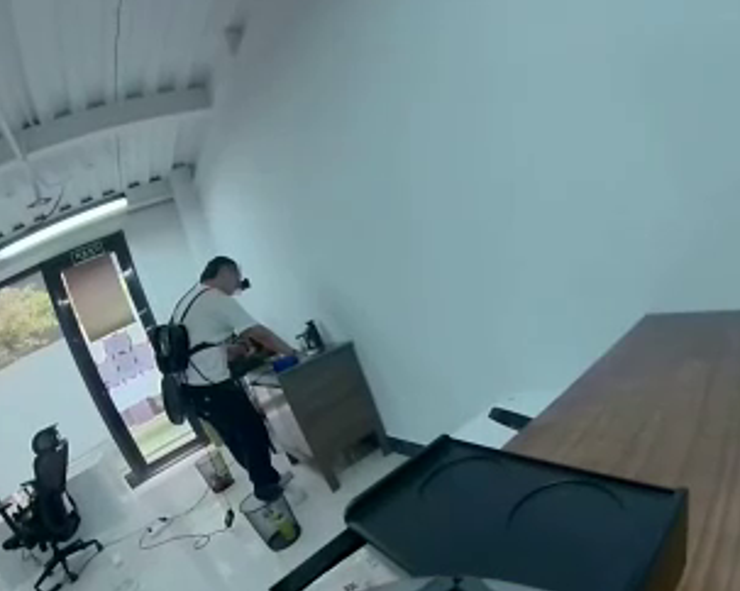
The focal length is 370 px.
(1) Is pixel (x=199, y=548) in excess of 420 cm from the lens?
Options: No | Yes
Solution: No
